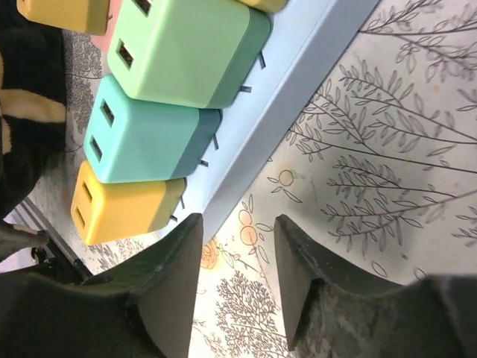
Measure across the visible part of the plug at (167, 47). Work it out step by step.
Physical size ≈ 4.9 cm
Endpoints: (111, 40), (255, 60)
Size in the image = √((255 − 111)² + (60 − 40)²) = 145 px
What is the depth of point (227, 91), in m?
0.122
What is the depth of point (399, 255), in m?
0.123
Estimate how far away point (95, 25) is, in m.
0.204
